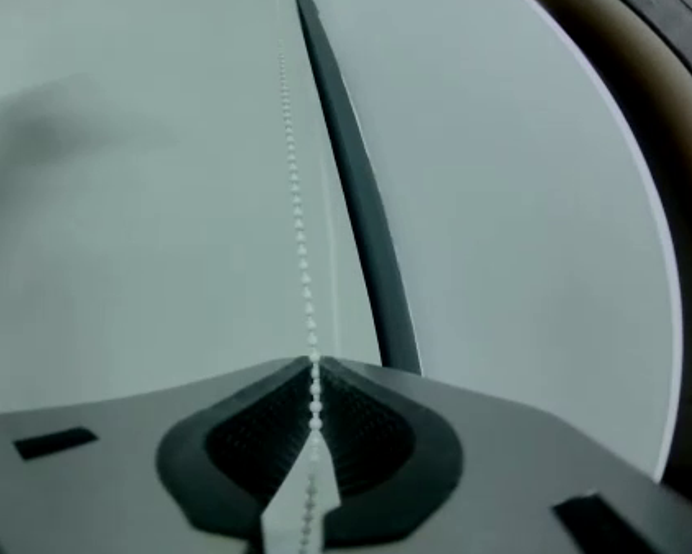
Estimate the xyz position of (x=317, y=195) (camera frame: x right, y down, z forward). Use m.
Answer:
(-0.036, -0.105, 0.308)

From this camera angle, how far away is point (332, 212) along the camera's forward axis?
31.1cm

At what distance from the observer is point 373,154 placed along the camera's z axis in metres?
0.314

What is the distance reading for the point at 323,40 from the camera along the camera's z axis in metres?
0.322

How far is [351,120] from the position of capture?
309 mm

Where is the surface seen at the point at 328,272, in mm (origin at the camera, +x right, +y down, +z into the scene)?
(-21, -5, 302)

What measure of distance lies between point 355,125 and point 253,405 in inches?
13.80

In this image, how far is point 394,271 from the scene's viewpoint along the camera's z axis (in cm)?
30.3

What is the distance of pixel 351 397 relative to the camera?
87 mm

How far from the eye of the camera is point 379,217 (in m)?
0.303

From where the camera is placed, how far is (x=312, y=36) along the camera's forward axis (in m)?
0.320

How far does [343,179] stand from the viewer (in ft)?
1.036

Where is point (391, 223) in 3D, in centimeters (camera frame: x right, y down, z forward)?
(5.9, -6.7, 31.2)
